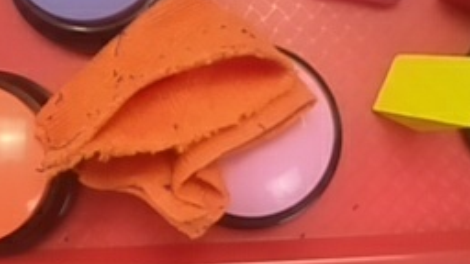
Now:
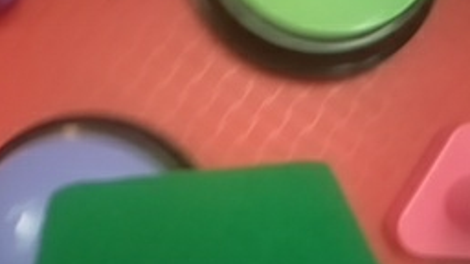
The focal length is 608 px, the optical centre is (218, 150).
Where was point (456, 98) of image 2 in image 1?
out of view
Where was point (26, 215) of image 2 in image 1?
out of view
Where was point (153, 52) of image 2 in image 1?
out of view
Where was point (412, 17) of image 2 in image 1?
out of view
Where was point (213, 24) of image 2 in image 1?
out of view
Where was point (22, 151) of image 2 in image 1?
out of view
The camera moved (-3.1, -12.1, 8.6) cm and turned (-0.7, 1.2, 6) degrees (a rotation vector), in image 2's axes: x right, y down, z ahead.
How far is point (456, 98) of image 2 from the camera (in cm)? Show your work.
In image 1: out of view, so can't triangulate
Estimated depth: about 21.5 cm
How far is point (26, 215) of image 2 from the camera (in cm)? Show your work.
In image 1: out of view, so can't triangulate
Estimated depth: about 18.1 cm
